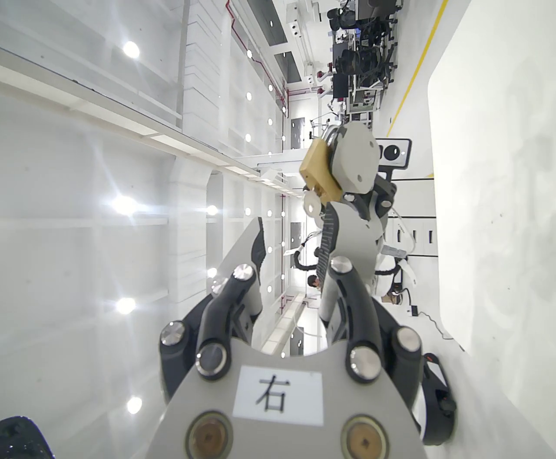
Input: Give the depth of the surface at [448, 140] relative to the camera. Roughly is fine.
Output: 0.4 metres.
Input: Which object, the surface at [109, 325] or the surface at [175, 307], has more distance to the camera?
Output: The surface at [175, 307].
Input: Check whether the distance from the camera to the surface at [121, 241] exceeds 2 metres.
Output: Yes.
Input: Determine whether the surface at [224, 409] or the surface at [135, 246] is closer to the camera.
Output: The surface at [224, 409].
Input: What's the distance to the surface at [93, 382] from the camera position? Roughly is fine.
Output: 2.6 metres.
Input: Estimate the distance that separates the surface at [224, 409] and the surface at [135, 246]. Roughly is fine.
Output: 4.0 metres.
